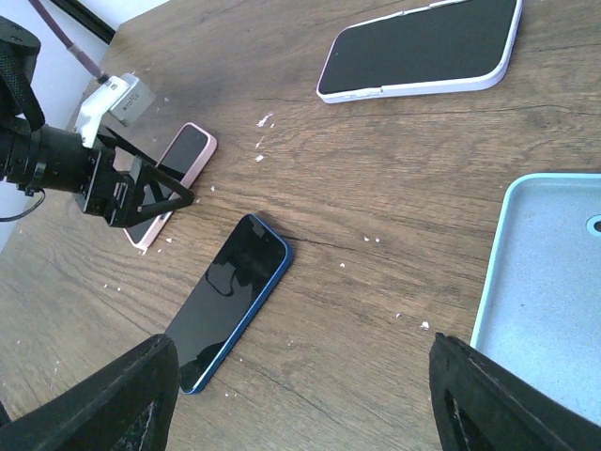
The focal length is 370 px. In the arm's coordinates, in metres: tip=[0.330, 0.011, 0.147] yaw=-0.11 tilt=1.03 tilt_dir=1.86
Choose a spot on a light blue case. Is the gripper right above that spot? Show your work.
Light blue case: at (549, 292)
Spot straight below the gripper: (439, 386)
Gap right in the picture ≈ 0.062 m
Gap up in the picture ≈ 0.041 m
Picture right, in the arm's axes = (cos(yaw), sin(yaw)) = (cos(-0.11), sin(-0.11)) = (0.994, -0.110)
Picture up, in the arm's axes = (-sin(yaw), cos(yaw)) = (0.110, 0.994)
Move = gap right × picture right + gap up × picture up = 0.062 × (0.994, -0.110) + 0.041 × (0.110, 0.994) = (0.066, 0.034) m
Goal = tip + move = (0.330, 0.011) + (0.066, 0.034) = (0.396, 0.045) m
Length of the move = √(0.066² + 0.034²) = 0.074 m
Lined up (within 0.02 m)? 0.074 ≥ 0.02, so no
